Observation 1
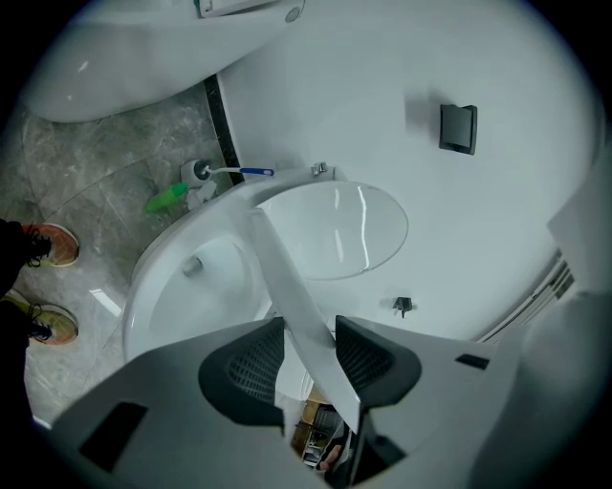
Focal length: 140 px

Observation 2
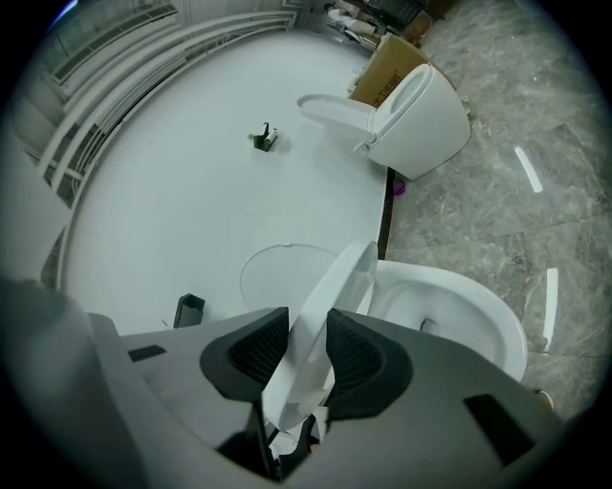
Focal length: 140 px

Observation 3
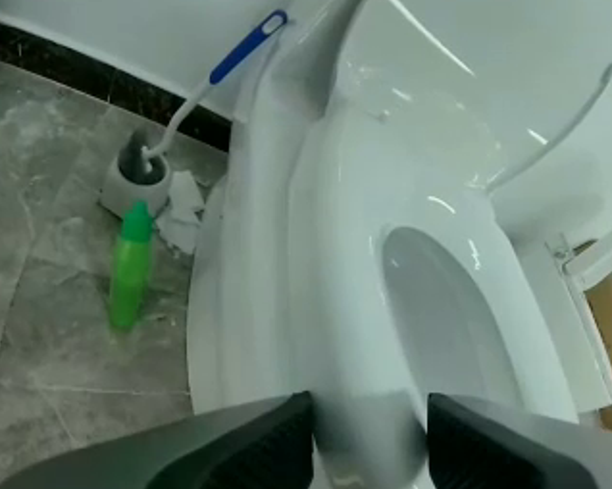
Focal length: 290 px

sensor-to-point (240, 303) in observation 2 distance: 695 mm.
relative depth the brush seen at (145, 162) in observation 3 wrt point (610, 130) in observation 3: -131 mm.
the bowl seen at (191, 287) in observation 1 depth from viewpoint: 392 mm.
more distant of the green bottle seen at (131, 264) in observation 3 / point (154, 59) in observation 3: Point (154, 59) in observation 3.
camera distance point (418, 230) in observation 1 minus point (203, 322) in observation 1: 281 mm.
